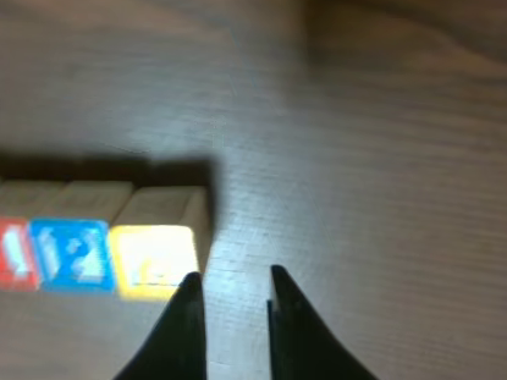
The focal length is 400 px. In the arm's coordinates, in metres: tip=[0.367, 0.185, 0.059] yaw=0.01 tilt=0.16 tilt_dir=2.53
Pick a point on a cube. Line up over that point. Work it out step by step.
Cube: at (160, 235)
Spot straight below the gripper: (248, 190)
Gap right in the image ≈ -0.028 m
Gap up in the image ≈ -0.007 m
Image right, in the arm's axes = (cos(yaw), sin(yaw)) = (cos(0.01), sin(0.01)) = (1.000, 0.010)
Image up, in the arm's axes = (-sin(yaw), cos(yaw)) = (-0.010, 1.000)
Move = gap right · image right + gap up · image up = -0.028 · (1.000, 0.010) + (-0.007) · (-0.010, 1.000) = (-0.028, -0.007) m
Target = tip + move = (0.367, 0.185) + (-0.028, -0.007) = (0.339, 0.178) m
Distance to move = √((-0.028)² + (-0.007)²) = 0.029 m
Lined up already (within 0.02 m)? 0.029 ≥ 0.02, so no
